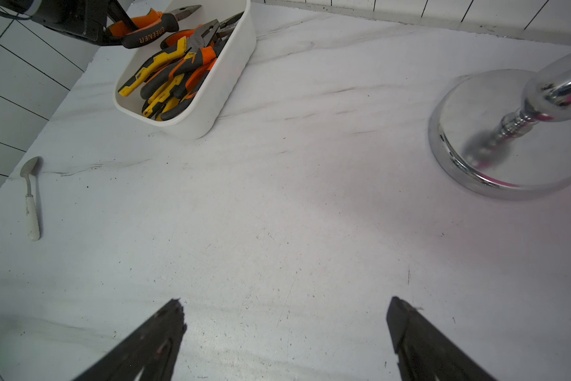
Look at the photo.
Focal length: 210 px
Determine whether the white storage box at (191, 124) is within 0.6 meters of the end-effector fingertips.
Yes
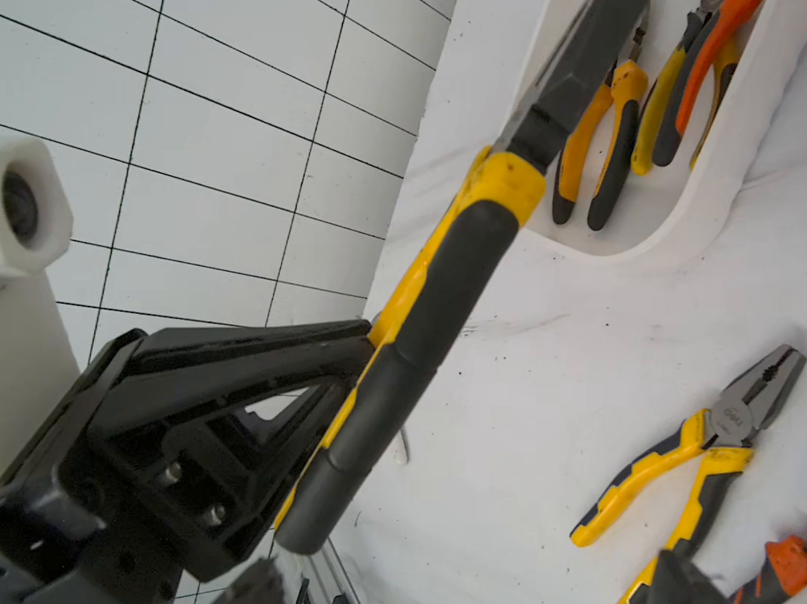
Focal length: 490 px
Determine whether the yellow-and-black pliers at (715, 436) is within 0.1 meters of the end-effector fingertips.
No
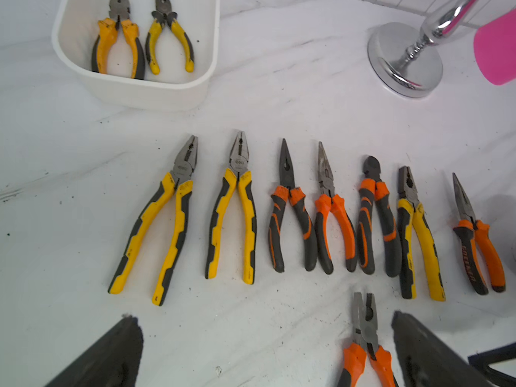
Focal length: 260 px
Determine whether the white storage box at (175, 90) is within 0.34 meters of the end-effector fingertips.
Yes
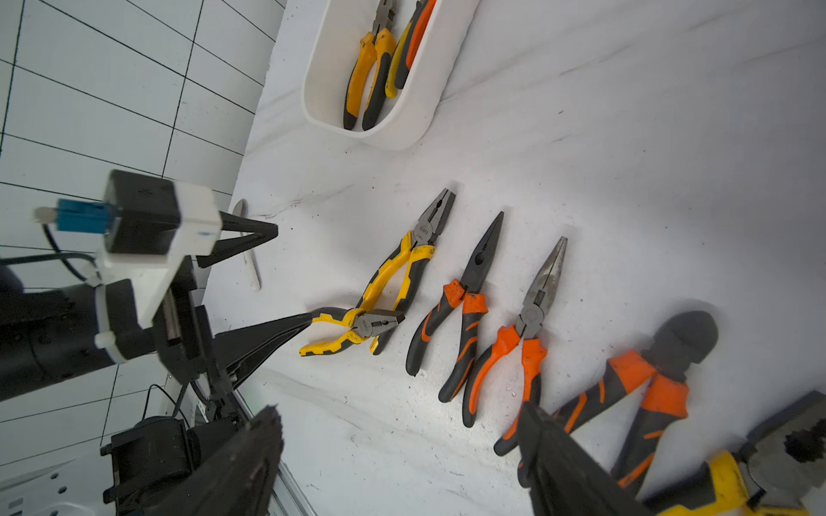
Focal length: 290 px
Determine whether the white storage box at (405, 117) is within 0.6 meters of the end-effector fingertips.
Yes
